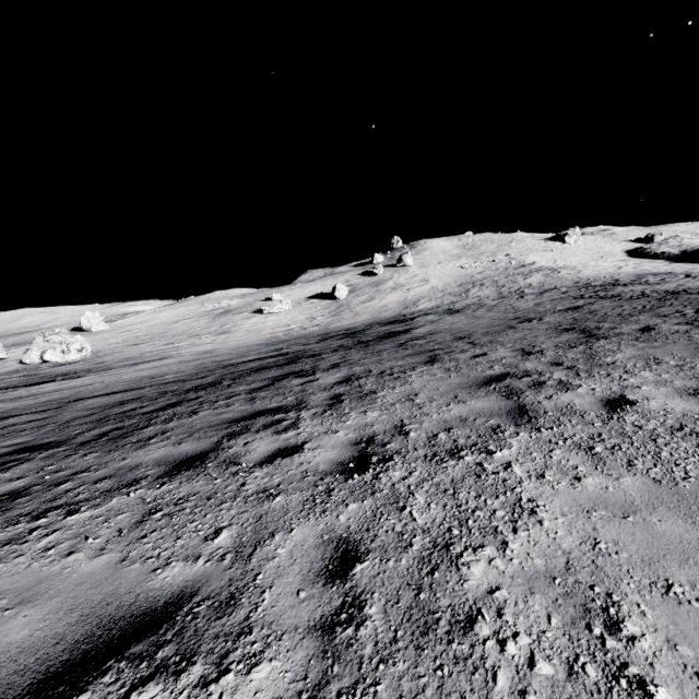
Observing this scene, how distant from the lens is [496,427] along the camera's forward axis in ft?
13.3

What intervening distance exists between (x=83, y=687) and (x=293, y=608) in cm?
103

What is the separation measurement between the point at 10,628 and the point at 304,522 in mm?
1840

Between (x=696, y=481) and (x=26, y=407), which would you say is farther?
(x=26, y=407)

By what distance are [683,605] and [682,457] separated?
5.79 feet

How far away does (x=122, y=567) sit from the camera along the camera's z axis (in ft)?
8.30

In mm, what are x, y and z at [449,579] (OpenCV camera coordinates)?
(589, 1355, 2061)

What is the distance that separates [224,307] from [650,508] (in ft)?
178

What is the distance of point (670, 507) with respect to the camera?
2.42 m

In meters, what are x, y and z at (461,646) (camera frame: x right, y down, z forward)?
(0.54, 1.43, 1.68)

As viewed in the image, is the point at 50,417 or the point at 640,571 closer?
the point at 640,571

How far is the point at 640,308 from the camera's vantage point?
485 inches

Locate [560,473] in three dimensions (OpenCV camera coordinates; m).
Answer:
(1.80, 1.06, 2.98)

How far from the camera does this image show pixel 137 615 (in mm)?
2092

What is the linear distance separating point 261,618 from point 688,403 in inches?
195

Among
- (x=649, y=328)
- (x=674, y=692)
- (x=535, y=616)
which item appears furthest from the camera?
(x=649, y=328)

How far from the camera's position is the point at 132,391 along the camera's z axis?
11.4 metres

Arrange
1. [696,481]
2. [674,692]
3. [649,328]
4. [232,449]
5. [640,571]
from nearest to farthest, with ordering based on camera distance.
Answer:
[674,692]
[640,571]
[696,481]
[232,449]
[649,328]

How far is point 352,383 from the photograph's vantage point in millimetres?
7281

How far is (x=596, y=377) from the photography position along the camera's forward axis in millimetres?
5359

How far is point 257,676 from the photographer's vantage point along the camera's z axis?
1.66 metres

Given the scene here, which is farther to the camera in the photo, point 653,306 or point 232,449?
point 653,306

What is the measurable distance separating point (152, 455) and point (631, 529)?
5.06 m
